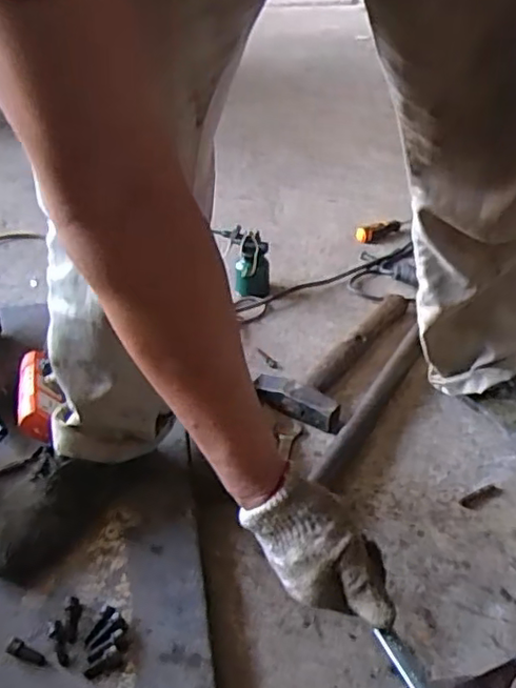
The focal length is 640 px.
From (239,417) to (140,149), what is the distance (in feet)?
0.60

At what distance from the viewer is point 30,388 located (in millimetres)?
847

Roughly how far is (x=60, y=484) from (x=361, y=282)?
67.9 cm

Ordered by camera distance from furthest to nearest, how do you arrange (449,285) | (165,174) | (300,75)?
(300,75), (449,285), (165,174)

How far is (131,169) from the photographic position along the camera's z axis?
0.37 meters

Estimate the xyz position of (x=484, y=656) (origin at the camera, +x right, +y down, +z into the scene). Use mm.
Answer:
(237, 333, 662)

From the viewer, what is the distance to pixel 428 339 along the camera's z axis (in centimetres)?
87.1

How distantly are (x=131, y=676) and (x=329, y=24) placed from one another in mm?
2323

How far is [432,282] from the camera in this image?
2.563ft

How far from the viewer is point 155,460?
0.83m

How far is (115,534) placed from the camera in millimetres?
741

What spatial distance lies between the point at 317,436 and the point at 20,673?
1.562 ft

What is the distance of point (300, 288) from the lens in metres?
1.20

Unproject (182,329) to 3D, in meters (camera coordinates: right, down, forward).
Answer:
(-0.049, -0.007, 0.408)

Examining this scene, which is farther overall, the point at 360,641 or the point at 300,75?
the point at 300,75

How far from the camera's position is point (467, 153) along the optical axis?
62.9 cm

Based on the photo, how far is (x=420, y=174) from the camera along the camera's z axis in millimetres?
677

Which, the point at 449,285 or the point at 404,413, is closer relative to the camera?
the point at 449,285

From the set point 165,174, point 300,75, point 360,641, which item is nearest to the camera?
point 165,174

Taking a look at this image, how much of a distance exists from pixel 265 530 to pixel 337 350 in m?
0.58

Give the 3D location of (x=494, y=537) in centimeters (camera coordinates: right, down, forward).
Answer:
(28.5, 23.9, 77.7)

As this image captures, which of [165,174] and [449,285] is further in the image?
[449,285]

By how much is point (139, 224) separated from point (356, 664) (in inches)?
20.40
